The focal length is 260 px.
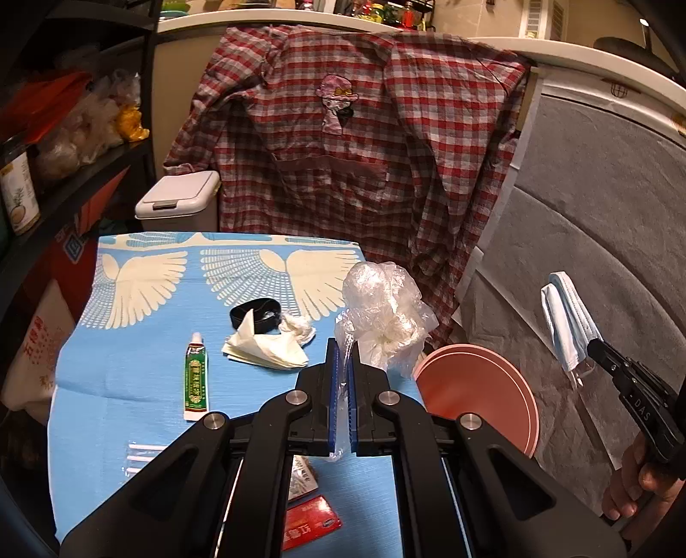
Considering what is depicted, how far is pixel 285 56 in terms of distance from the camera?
0.474 metres

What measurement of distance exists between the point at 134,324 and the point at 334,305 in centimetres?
29.2

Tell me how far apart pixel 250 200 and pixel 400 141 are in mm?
466

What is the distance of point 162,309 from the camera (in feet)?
1.009

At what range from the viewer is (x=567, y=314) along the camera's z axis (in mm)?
182

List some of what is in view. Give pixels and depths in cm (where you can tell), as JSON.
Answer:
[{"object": "plaid shirt", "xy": [343, 150], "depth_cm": 58.3}, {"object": "green tube", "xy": [195, 378], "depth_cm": 24.8}, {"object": "black band", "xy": [258, 309]}, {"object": "white lidded bin", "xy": [180, 201], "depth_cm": 49.4}, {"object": "mask", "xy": [565, 322], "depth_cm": 18.2}, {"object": "crumpled clear plastic bag", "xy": [381, 313]}]

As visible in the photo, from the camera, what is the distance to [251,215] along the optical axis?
2.498ft

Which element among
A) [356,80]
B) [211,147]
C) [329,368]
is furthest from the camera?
[211,147]

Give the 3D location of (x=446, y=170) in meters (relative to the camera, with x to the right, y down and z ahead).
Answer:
(0.197, -0.210, 0.451)

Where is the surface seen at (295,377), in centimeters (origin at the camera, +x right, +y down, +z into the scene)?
(-5.5, 11.1, 28.2)

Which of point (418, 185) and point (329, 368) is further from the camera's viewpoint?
point (418, 185)

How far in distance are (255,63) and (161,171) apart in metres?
0.415

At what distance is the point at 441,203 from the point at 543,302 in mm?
345

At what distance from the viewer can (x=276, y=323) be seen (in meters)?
0.328

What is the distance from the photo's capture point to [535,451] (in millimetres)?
299

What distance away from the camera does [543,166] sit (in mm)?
322

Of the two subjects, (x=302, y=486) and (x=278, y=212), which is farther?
(x=278, y=212)

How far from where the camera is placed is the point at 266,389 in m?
0.264
